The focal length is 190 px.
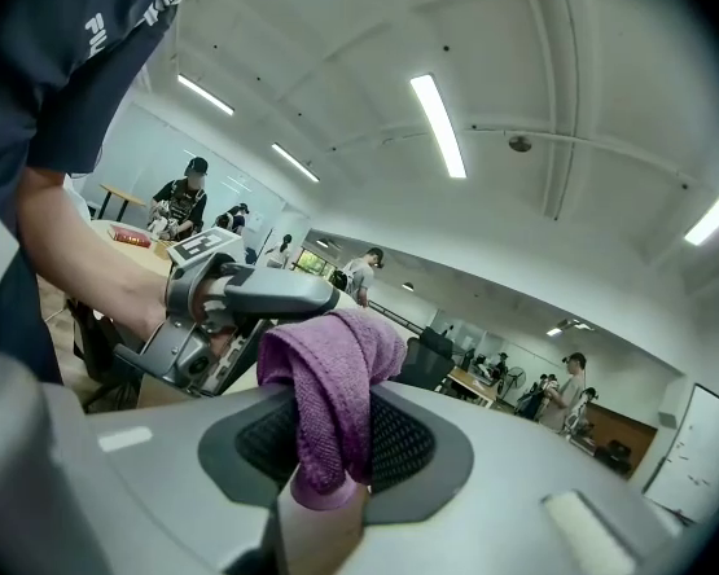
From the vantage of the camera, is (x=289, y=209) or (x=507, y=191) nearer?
(x=507, y=191)

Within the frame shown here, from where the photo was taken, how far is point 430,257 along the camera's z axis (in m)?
3.18

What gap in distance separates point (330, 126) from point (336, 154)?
31.71 inches

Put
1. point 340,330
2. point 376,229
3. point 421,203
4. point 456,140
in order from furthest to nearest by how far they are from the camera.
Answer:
point 376,229, point 421,203, point 456,140, point 340,330

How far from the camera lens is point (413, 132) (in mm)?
2486

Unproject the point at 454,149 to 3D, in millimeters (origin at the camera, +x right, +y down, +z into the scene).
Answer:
(975, -1368, 1628)

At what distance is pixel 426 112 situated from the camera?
1344 mm

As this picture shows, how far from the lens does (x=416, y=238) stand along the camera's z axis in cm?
342.0

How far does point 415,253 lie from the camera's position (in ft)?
11.05

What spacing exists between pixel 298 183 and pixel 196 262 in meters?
5.54

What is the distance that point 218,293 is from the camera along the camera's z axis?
0.12m

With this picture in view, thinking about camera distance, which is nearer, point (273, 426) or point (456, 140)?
point (273, 426)

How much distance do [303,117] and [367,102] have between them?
1390mm

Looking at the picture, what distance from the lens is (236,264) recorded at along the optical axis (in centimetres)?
13.5

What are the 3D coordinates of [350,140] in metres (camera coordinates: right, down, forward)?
(-0.127, -2.819, 3.204)

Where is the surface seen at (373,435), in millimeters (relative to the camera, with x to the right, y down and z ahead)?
(8, 74, 85)

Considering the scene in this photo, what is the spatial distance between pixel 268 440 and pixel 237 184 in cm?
527.4

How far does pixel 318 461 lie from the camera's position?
0.243 feet

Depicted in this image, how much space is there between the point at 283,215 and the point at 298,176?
1131mm

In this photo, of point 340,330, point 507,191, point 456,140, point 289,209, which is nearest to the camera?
point 340,330

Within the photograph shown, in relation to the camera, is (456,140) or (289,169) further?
(289,169)

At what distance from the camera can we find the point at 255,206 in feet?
13.98

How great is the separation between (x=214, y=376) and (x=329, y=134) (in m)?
4.37
